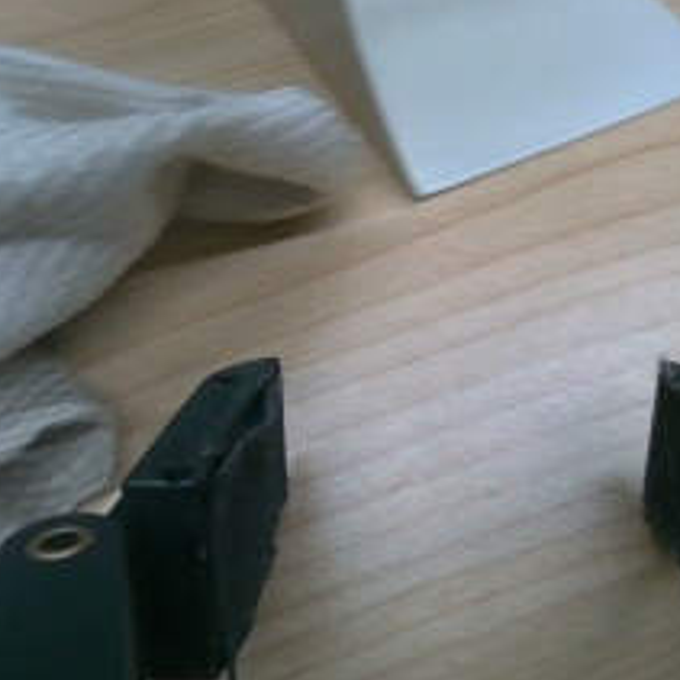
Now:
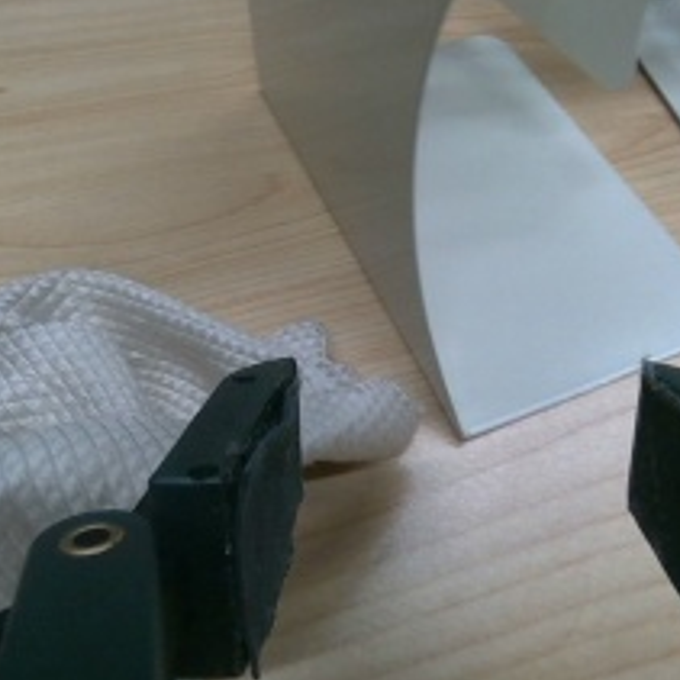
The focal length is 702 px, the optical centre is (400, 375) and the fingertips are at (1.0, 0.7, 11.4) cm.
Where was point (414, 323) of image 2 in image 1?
[360, 94]
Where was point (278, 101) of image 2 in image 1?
out of view
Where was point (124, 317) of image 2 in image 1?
[21, 84]
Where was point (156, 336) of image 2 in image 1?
[57, 105]
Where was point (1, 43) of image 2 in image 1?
out of view
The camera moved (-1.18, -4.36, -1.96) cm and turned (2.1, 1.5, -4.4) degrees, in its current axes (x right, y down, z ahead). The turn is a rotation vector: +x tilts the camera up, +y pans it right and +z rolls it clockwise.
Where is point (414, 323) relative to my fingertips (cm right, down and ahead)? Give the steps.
Same point in image 1: (360, 94)
Lens distortion: small
Corrected for the turn = (360, 94) rotated by (-2.1, -1.5, 4.4) degrees = (363, 120)
Parallax in y = 120 − 323 = -203 px
Pixels from centre = 120 − 375 = -255 px
Depth = (focal length × move down − pixels from centre × move ahead) / parallax = (702 × (-4.36) − (-255) × (-1.96)) / (-203) = (-3060.72 − 499.8) / (-203) = -3560.52 / (-203) = 17.5 cm
Right of the camera = (x − centre x) × depth / focal length = (414 − 400) × 17.5 / 702 = 0.3 cm
Down from the camera = (y − centre y) × depth / focal length = (323 − 375) × 17.5 / 702 = -1.3 cm
From the fingertips = (right, down, depth) − fingertips = (0.3, -1.3, 17.5) − (1.0, 0.7, 11.4) = (-0.7, -2.0, 6.1) cm
Would closing now pinch that exact spot? no
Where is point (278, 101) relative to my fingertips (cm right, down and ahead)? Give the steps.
Same point in image 1: out of view, so can't triangulate
Depth ≈ 20.6 cm
Right of the camera = (x − centre x) × depth / focal length = (278 − 400) × 20.6 / 702 = -3.6 cm
Down from the camera = (y − centre y) × depth / focal length = (101 − 375) × 20.6 / 702 = -8.0 cm
From the fingertips = (right, down, depth) − fingertips = (-3.6, -8.0, 20.6) − (1.0, 0.7, 11.4) = (-4.6, -8.7, 9.2) cm
Would closing now pinch that exact spot? no
